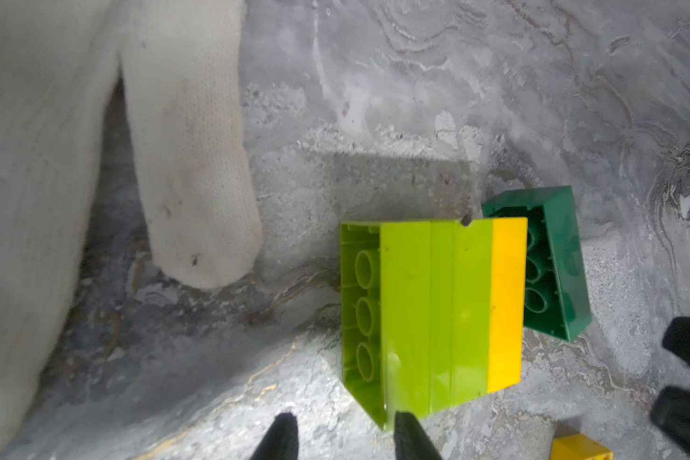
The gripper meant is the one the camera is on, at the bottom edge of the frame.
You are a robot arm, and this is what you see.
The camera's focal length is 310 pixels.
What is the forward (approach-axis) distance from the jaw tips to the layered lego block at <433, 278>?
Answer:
2.1 centimetres in the pointing direction.
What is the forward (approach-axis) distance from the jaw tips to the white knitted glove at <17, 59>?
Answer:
2.2 centimetres in the pointing direction.
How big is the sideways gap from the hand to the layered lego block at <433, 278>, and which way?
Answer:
About 2.6 centimetres to the right.
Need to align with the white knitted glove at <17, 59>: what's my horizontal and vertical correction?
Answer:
Correction is 7.7 centimetres to the left and 9.4 centimetres up.
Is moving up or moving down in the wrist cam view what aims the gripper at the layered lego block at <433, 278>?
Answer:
Needs to go up.
